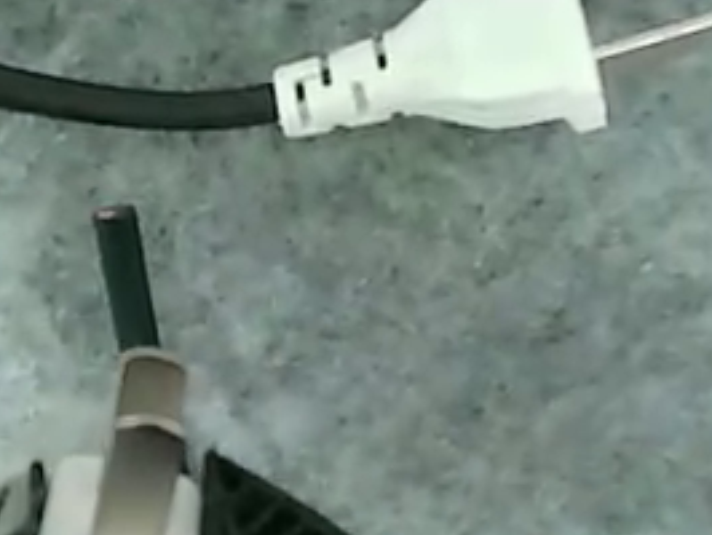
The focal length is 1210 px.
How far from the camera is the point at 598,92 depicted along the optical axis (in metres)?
0.15

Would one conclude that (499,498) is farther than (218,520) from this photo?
Yes

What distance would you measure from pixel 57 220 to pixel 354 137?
0.04 metres

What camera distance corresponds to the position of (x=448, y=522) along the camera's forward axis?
17.2 cm

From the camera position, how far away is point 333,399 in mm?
168

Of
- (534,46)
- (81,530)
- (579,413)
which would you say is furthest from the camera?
(579,413)

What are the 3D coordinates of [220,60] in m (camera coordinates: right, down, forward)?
(-0.018, -0.027, 0.158)

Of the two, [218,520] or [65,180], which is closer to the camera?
[218,520]

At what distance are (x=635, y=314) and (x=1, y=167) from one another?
0.287 ft

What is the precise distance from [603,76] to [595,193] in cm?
1.5

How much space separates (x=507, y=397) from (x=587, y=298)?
0.056 feet

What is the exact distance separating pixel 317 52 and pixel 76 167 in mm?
36

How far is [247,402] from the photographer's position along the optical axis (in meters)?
0.17

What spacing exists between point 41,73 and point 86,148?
0.01 metres

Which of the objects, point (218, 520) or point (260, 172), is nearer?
point (218, 520)

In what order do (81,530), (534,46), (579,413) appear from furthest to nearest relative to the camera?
(579,413) → (534,46) → (81,530)

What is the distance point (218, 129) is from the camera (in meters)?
0.16

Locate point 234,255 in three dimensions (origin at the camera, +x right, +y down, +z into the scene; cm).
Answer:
(-1.6, -0.2, 16.3)

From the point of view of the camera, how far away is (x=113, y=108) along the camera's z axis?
15.7 cm

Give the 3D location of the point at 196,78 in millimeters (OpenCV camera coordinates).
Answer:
(-21, -25, 159)

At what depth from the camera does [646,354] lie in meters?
0.17

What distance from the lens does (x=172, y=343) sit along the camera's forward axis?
166 mm

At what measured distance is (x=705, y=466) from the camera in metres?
0.17
